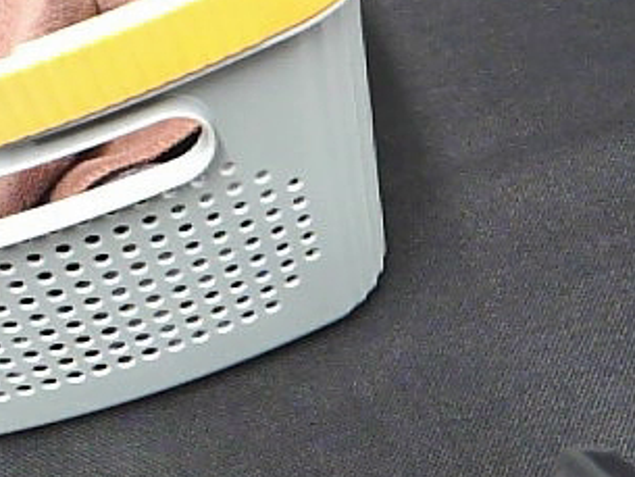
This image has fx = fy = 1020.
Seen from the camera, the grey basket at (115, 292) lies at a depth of 14.5 in.
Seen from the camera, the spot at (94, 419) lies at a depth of 16.8 in.
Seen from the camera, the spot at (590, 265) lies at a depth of 17.3 in.
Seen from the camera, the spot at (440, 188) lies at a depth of 18.8 in.
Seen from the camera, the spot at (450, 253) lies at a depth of 17.9 in.
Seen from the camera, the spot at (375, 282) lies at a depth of 17.2 in.
